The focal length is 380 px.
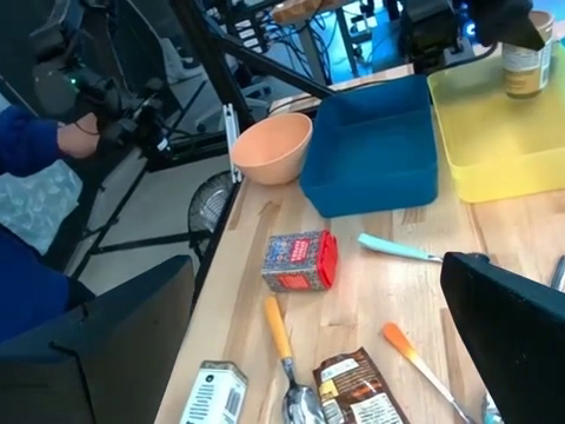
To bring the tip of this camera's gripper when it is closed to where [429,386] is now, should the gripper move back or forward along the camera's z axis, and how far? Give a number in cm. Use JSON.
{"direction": "forward", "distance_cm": 23.8}

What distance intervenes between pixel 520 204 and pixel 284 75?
434 mm

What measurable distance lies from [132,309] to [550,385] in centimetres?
8.2

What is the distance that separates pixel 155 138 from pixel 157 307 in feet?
2.736

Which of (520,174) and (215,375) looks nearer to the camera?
(215,375)

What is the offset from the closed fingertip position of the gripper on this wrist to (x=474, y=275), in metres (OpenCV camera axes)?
(0.036, -0.002, -0.012)

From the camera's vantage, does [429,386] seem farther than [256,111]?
No

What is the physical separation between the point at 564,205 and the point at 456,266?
0.417 metres

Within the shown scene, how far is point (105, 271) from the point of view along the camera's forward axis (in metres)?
2.235

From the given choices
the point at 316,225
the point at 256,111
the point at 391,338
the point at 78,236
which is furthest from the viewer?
the point at 78,236

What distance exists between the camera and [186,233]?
86.75 inches

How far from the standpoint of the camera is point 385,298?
0.430m

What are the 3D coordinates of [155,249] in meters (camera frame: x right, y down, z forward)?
(-0.725, 0.212, 2.216)

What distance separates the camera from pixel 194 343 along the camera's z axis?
0.489 meters

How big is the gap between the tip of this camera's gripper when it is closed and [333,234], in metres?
0.430

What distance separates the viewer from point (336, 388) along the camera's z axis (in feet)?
1.158

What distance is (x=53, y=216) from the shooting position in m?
2.408

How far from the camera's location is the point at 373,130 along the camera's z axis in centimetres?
68.3

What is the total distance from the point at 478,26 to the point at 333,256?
326 millimetres

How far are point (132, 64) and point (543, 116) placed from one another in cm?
331.0

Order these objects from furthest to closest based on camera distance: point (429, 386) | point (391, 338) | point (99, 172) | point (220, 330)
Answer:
1. point (99, 172)
2. point (220, 330)
3. point (391, 338)
4. point (429, 386)

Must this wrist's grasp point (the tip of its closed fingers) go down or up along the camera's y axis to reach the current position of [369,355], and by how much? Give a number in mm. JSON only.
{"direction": "down", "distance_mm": 129}

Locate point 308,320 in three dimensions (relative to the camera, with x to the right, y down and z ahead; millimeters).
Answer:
(31, 127, 448)

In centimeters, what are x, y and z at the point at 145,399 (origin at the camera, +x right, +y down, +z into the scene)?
(-2.8, 3.9, 8.0)

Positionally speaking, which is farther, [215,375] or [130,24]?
[130,24]

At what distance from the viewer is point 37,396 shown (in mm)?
51

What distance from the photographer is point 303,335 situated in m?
0.438
